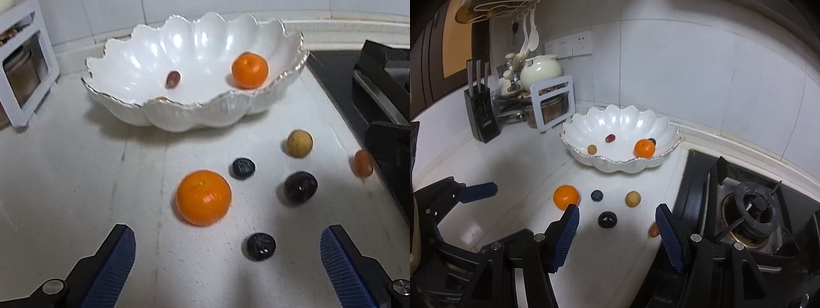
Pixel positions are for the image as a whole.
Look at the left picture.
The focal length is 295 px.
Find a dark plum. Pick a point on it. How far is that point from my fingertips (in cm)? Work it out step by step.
Where the fingertips would meet: pixel (227, 227), depth ≈ 13.1 cm
Dark plum: pixel (300, 188), depth ≈ 23.4 cm
Forward = object depth - fingertip depth = 23.4 - 13.1 = 10.3 cm
Right of the fingertips ≈ 6.0 cm
Down from the fingertips ≈ -0.4 cm
Total distance = √(forward² + right² + down²) = √(10.3² + 6.0² + (-0.4)²) = 11.9 cm
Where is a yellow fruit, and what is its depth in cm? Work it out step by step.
Location: (299, 142)
Edge pixels: (289, 155), (308, 132)
Span in the image = √((308 - 289)² + (155 - 132)²) = 30 px
Physical span ≈ 3.0 cm
Distance = focal length × physical span / span in the image = 295 × 3.0 / 30 = 29.5 cm
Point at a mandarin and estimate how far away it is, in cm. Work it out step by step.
Location: (250, 71)
Edge pixels: (230, 70), (269, 71)
Span in the image = √((269 - 230)² + (71 - 70)²) = 39 px
Physical span ≈ 4.8 cm
Distance = focal length × physical span / span in the image = 295 × 4.8 / 39 = 36.3 cm
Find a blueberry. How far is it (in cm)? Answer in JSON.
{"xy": [243, 168], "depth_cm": 26.7}
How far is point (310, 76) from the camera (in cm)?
41.3
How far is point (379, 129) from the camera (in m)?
0.12
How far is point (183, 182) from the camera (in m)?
0.23
